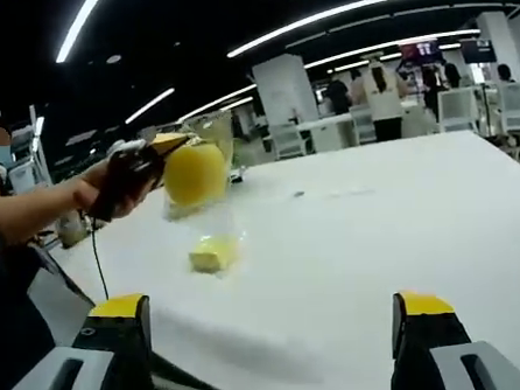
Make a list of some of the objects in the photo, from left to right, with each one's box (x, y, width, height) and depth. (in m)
- yellow round object: [164, 144, 63, 63]; 0.270 m
- yellow block in plastic: [189, 236, 49, 37]; 0.464 m
- white office chair: [269, 124, 38, 36]; 3.638 m
- white office chair: [350, 105, 27, 40]; 2.961 m
- wall-mounted monitor: [400, 41, 43, 24]; 2.465 m
- white office chair: [402, 104, 36, 35]; 2.661 m
- white office chair: [437, 88, 40, 45]; 1.915 m

